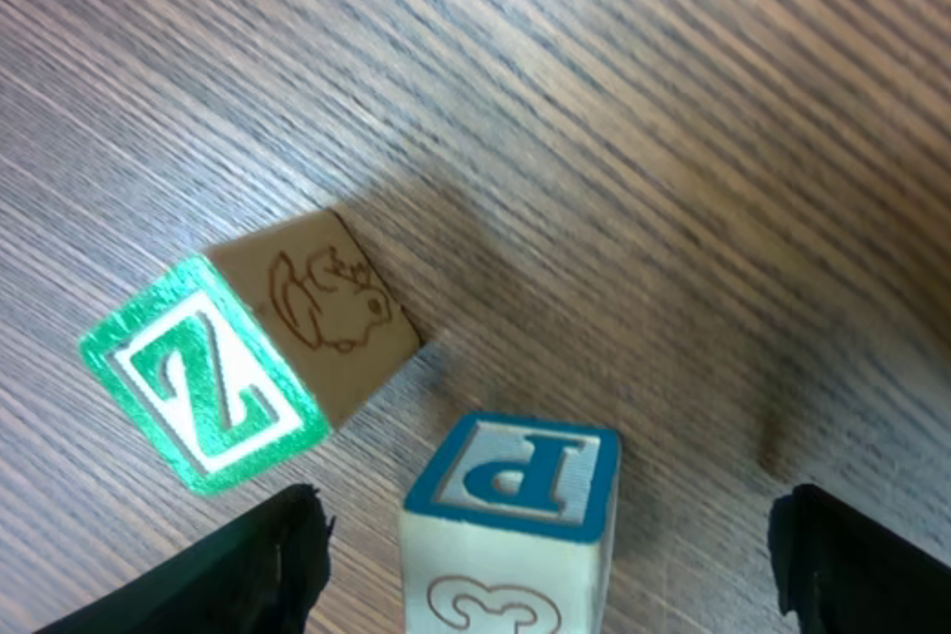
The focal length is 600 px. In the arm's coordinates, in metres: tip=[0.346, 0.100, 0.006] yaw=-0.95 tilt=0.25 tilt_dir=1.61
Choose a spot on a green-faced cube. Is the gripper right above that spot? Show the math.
Green-faced cube: at (251, 349)
Spot straight below the gripper: (552, 516)
Gap right in the image ≈ -0.037 m
Gap up in the image ≈ 0.033 m
Image right, in the arm's axes = (cos(yaw), sin(yaw)) = (cos(-0.95), sin(-0.95)) = (0.582, -0.813)
Image up, in the arm's axes = (-sin(yaw), cos(yaw)) = (0.813, 0.582)
Move = gap right * image right + gap up * image up = -0.037 * (0.582, -0.813) + 0.033 * (0.813, 0.582) = (0.005, 0.049) m
Goal = tip + move = (0.346, 0.100) + (0.005, 0.049) = (0.351, 0.149) m
Distance to move = sqrt(0.005^2 + 0.049^2) = 0.049 m
Lined up (within 0.02 m)? 0.049 >= 0.02, so no
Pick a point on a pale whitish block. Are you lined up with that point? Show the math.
Pale whitish block: at (507, 521)
Spot straight below the gripper: (552, 516)
Gap right in the image ≈ -0.004 m
Gap up in the image ≈ 0.008 m
Image right, in the arm's axes = (cos(yaw), sin(yaw)) = (cos(-0.95), sin(-0.95)) = (0.582, -0.813)
Image up, in the arm's axes = (-sin(yaw), cos(yaw)) = (0.813, 0.582)
Move = gap right * image right + gap up * image up = -0.004 * (0.582, -0.813) + 0.008 * (0.813, 0.582) = (0.004, 0.008) m
Goal = tip + move = (0.346, 0.100) + (0.004, 0.008) = (0.350, 0.108) m
Distance to move = sqrt(0.004^2 + 0.008^2) = 0.009 m
Lined up (within 0.02 m)? 0.009 < 0.02, so yes
